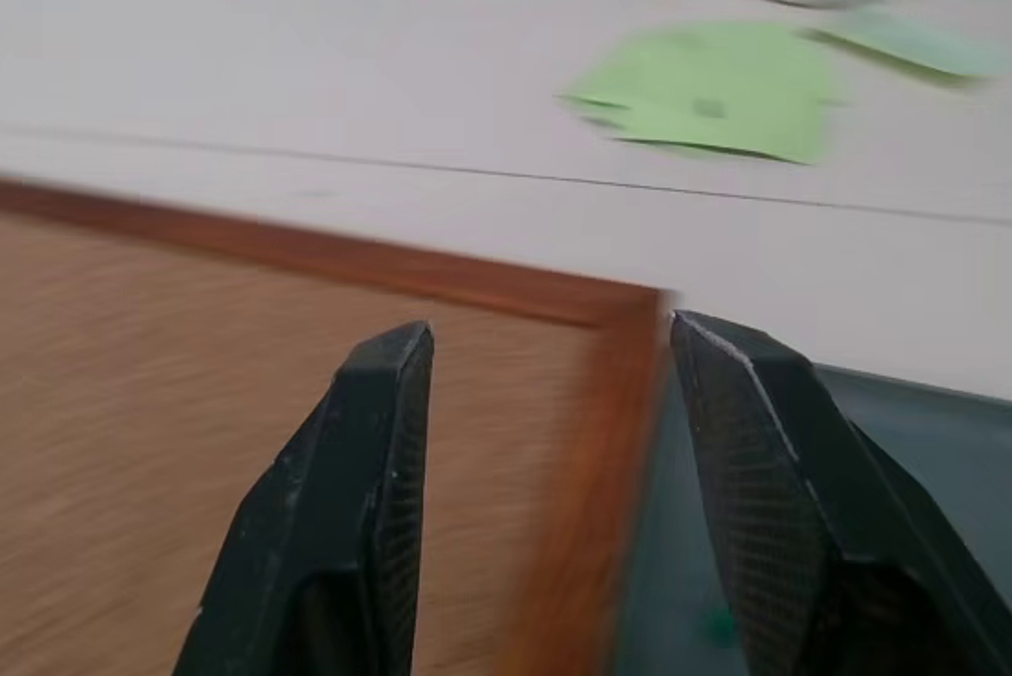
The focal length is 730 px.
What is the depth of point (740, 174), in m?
0.272
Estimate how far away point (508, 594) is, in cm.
15.1
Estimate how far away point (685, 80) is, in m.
0.323
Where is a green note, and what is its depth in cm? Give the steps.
Pixel: (911, 43)
Endpoints: (835, 18), (1000, 70)
Size in pixels = √((1000 − 835)² + (70 − 18)²) = 173 px
Actual size ≈ 7.6 cm
Distance = focal length × actual size ÷ size in pixels = 730 × 7.6 ÷ 173 = 32.1 cm
